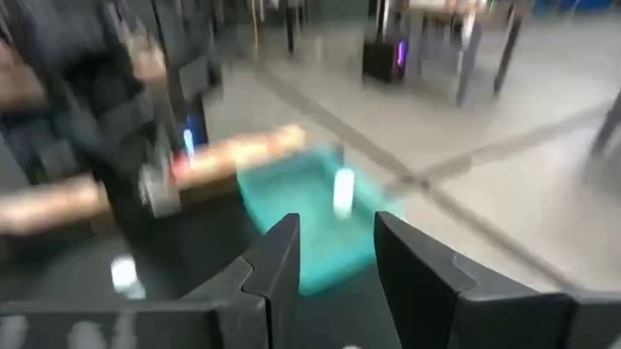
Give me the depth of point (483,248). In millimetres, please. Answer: 1591
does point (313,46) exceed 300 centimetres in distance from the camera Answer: Yes.
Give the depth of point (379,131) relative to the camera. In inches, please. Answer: 104.1
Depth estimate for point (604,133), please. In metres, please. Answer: 2.283
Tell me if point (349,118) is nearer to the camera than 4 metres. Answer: Yes.
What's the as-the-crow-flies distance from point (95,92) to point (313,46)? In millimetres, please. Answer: 4908
